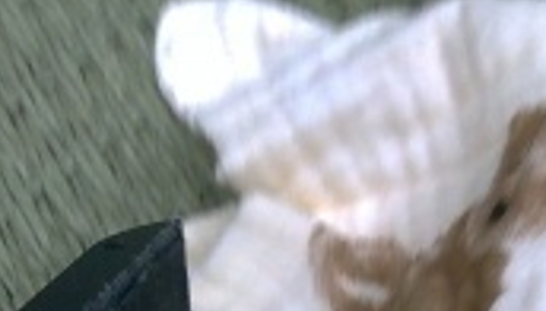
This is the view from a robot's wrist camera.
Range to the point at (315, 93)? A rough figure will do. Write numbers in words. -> seventeen centimetres
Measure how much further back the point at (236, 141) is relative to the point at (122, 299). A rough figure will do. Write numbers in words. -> ten centimetres
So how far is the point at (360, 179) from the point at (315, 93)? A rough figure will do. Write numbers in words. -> two centimetres
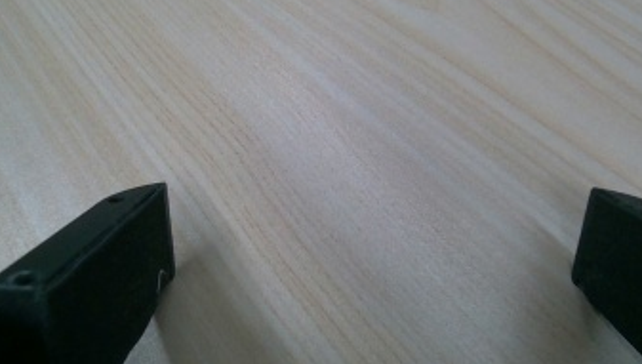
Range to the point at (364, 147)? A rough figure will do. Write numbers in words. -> eleven centimetres
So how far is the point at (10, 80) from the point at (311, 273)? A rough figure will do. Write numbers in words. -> eleven centimetres
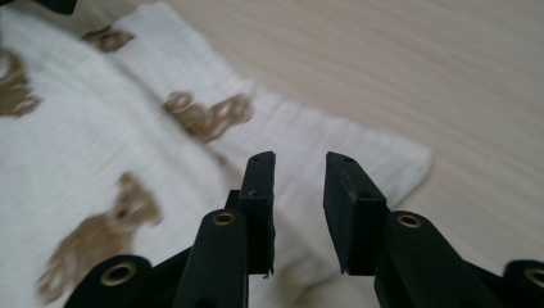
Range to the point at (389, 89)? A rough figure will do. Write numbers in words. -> twenty centimetres
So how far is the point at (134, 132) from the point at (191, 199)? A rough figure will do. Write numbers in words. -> seven centimetres
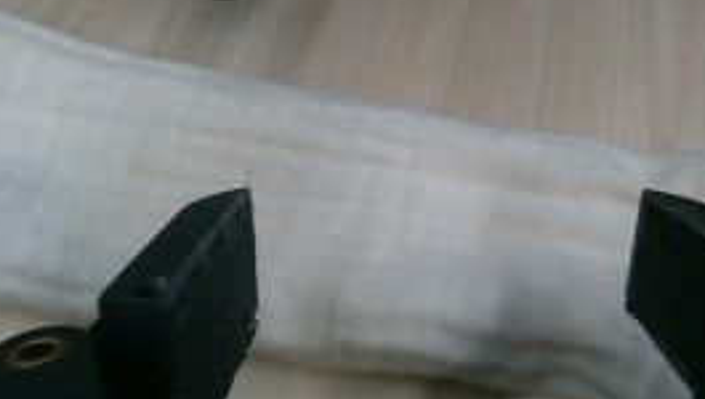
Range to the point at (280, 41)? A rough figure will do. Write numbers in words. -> eighteen centimetres
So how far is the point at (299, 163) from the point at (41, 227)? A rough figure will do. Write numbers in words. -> seven centimetres
